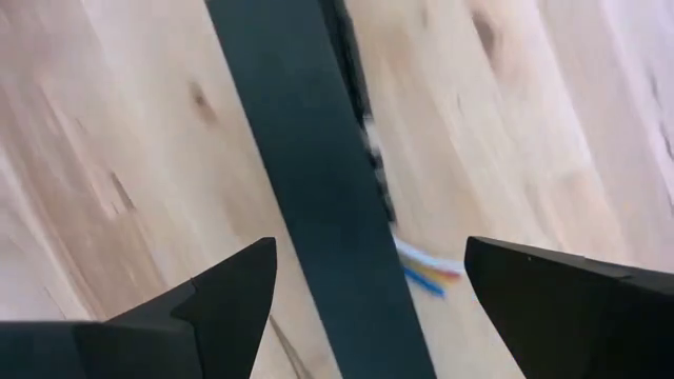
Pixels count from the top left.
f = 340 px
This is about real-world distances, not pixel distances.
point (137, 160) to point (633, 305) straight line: 23.8 cm
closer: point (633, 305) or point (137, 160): point (633, 305)
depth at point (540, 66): 22.7 cm
